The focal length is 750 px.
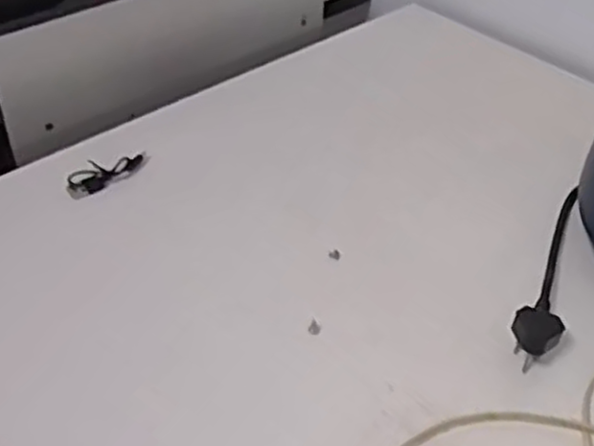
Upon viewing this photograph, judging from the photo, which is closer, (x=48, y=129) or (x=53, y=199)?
(x=53, y=199)

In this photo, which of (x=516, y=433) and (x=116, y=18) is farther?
(x=116, y=18)

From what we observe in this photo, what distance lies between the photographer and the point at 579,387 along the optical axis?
1.549 ft

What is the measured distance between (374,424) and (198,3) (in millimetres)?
470

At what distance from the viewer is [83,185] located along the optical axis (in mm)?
603

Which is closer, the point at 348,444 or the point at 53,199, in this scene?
the point at 348,444

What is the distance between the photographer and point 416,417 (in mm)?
452

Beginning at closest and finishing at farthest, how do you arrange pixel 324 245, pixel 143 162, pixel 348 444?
1. pixel 348 444
2. pixel 324 245
3. pixel 143 162

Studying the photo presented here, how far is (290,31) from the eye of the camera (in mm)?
853

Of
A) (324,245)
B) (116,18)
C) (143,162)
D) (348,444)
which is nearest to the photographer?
(348,444)

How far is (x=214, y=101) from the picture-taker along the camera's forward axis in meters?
0.711

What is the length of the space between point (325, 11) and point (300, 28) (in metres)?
0.054

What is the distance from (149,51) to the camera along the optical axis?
733 mm

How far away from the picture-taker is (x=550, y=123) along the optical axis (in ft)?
2.092

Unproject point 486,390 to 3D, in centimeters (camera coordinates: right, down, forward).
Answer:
(12.2, 10.8, 46.9)

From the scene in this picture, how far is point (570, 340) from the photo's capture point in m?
0.494

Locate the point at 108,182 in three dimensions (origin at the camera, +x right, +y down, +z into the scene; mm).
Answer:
(-148, -32, 609)

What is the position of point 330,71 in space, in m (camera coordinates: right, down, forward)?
(0.033, -0.146, 0.721)

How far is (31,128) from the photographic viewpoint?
2.226 feet

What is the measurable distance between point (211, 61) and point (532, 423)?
51.1cm

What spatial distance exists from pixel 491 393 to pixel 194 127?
354 mm

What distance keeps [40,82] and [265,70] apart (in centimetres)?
21.0

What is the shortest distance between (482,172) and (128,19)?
1.150 feet
